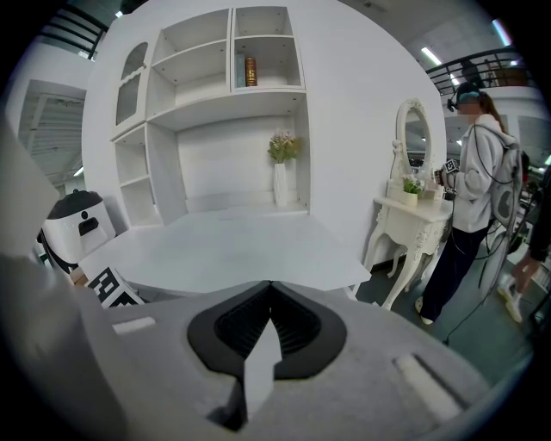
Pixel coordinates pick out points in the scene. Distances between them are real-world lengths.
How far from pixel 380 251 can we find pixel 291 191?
1.132 meters

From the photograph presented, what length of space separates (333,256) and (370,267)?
1.064 m

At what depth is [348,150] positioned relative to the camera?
2.279ft

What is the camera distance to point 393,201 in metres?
0.706

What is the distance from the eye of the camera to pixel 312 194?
530mm

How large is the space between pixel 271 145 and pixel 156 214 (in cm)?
84.9

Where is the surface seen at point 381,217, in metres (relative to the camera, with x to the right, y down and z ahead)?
(0.786, -0.009, 0.792)

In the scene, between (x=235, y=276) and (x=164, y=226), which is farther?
(x=164, y=226)

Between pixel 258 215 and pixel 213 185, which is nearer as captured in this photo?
pixel 258 215

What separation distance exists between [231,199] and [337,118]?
2.643 ft

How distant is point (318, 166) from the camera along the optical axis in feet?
2.372

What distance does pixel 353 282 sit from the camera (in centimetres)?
21.2

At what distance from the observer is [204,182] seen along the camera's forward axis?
70.4 cm

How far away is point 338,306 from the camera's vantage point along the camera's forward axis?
0.064m

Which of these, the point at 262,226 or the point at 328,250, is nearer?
the point at 328,250

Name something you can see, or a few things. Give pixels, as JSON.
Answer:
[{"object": "person", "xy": [478, 180]}]

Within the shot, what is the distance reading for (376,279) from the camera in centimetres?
107.3

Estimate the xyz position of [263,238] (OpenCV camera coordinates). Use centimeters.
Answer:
(-3.4, 6.0, 39.9)
